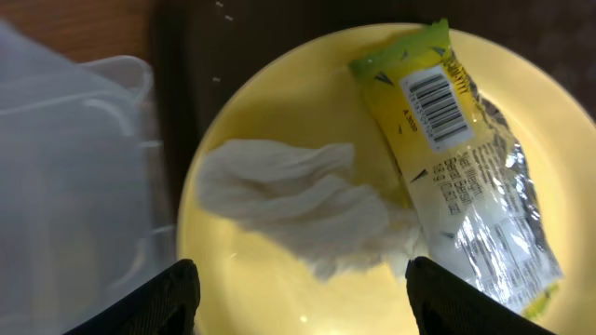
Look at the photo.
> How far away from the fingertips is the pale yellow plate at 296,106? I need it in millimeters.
About 74mm from the pale yellow plate at 296,106.
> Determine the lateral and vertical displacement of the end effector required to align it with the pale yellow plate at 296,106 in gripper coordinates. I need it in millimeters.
It's 1mm to the left and 37mm up.
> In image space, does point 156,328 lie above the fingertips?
No.
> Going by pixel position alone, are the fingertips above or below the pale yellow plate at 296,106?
In the picture, the fingertips are below the pale yellow plate at 296,106.
